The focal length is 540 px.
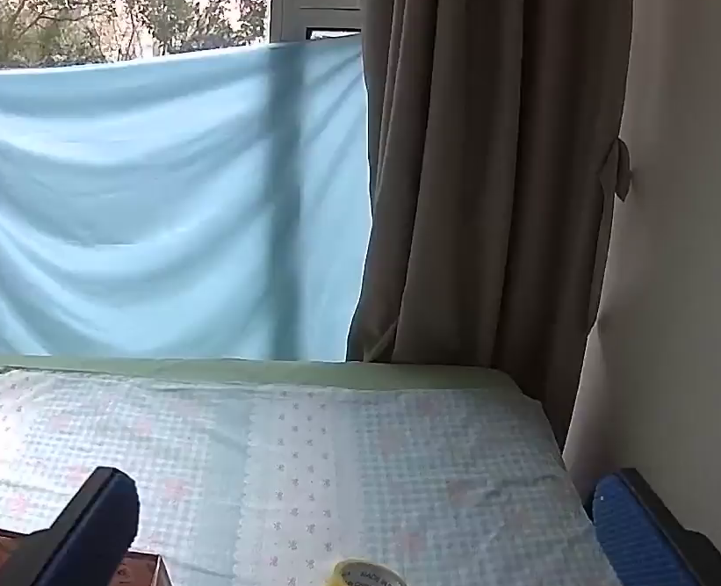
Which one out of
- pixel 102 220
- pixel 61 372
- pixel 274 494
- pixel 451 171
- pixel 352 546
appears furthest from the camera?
pixel 102 220

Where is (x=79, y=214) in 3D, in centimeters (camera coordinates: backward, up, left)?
(-114.5, 19.2, 66.4)

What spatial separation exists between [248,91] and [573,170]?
26.46 inches

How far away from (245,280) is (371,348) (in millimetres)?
341

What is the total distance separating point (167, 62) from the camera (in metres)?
1.03

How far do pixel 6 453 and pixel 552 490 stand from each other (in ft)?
3.07

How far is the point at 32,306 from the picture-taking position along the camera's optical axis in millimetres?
1228

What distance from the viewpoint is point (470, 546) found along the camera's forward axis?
0.68 metres

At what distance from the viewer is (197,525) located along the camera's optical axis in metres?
0.69

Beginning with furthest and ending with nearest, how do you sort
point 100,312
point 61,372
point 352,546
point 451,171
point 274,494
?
1. point 100,312
2. point 61,372
3. point 451,171
4. point 274,494
5. point 352,546

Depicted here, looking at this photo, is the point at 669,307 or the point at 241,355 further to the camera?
the point at 241,355

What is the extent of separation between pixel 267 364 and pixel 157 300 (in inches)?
14.75

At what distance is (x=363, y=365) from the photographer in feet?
3.54

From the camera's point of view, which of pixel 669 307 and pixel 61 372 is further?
pixel 61 372

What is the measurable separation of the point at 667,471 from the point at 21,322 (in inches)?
59.84

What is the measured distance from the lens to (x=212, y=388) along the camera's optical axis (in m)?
0.98

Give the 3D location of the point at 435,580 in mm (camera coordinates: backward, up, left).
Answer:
(-629, -374, -98)

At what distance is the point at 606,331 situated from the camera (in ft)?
3.22

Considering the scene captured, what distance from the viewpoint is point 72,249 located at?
46.23 inches

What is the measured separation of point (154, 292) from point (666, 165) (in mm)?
1121

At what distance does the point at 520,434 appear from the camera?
904 millimetres

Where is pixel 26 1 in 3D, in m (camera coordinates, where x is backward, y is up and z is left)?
(-0.964, 0.709, 0.792)

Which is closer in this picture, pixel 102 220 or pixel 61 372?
pixel 61 372
